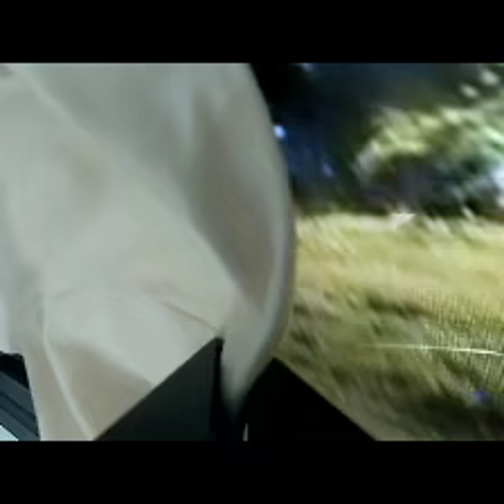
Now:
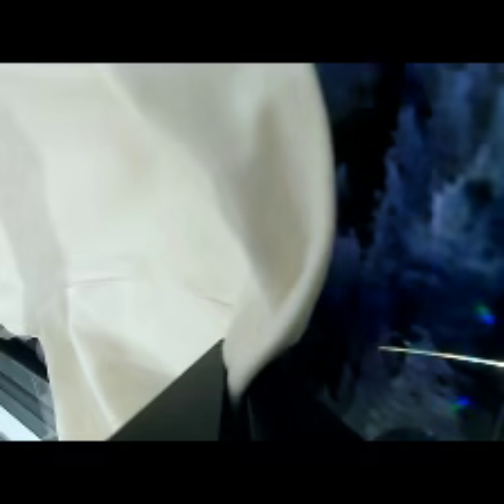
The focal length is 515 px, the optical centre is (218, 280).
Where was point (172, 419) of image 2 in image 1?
on the gripper
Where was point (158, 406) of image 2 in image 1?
on the gripper
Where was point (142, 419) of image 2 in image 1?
on the gripper
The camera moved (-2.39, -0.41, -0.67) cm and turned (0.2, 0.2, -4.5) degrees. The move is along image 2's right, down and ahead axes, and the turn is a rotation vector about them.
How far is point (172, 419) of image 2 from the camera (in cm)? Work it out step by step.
Same point in image 1: it moves with the camera, so can't triangulate
Depth by eye ≈ 11.1 cm
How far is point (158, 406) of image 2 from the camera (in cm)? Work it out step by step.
Same point in image 1: it moves with the camera, so can't triangulate
Depth by eye ≈ 11.7 cm
